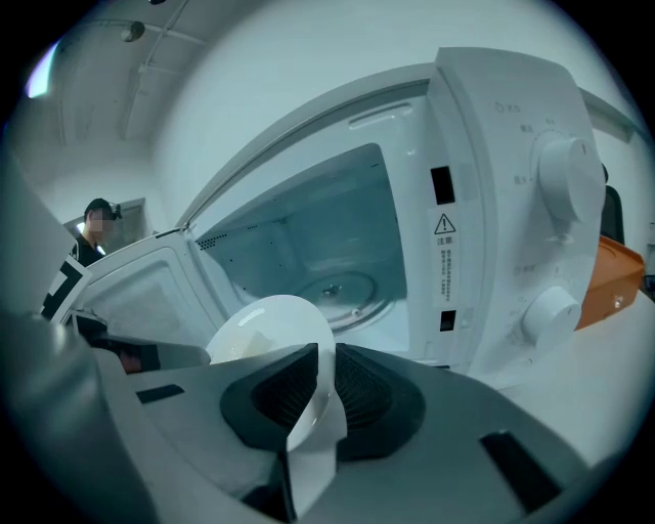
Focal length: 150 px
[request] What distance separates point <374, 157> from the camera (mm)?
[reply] 95 millimeters
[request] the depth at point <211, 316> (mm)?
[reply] 222 millimeters
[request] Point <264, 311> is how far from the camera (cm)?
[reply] 15.6 centimeters
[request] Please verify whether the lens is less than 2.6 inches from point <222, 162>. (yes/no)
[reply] no
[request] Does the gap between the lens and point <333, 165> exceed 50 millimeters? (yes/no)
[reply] yes
